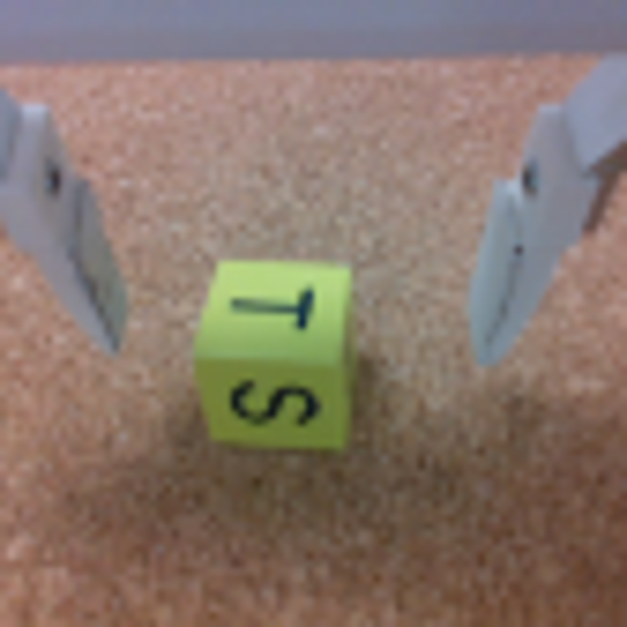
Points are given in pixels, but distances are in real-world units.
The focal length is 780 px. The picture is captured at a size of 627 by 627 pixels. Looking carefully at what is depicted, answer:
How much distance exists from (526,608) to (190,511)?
0.260ft

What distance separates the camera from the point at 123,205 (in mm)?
284

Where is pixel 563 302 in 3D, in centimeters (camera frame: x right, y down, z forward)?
(7.2, -0.4, 23.5)

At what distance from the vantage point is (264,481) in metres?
0.19

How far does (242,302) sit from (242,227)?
8.4 cm

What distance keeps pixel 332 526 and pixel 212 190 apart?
0.15m

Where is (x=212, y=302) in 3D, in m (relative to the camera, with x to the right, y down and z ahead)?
(-0.027, -0.003, 0.193)

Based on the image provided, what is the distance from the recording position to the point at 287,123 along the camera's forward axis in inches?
12.61

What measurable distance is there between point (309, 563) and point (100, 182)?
178 mm

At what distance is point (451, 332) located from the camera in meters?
0.23

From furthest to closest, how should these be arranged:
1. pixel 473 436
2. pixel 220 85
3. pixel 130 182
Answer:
pixel 220 85 → pixel 130 182 → pixel 473 436

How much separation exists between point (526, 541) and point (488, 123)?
185 mm

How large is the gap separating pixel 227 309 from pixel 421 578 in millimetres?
76

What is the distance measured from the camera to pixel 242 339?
0.600 feet

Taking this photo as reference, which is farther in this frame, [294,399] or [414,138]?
[414,138]

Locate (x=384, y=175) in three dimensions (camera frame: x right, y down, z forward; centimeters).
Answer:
(2.3, -5.1, 28.9)

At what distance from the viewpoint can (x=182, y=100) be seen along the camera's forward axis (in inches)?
13.34

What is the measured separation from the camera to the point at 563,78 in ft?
1.09

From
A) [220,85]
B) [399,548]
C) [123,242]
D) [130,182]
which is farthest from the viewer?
[220,85]

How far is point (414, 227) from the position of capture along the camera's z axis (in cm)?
26.5

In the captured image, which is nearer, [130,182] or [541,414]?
[541,414]

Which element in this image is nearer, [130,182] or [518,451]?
[518,451]

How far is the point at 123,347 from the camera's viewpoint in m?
0.23
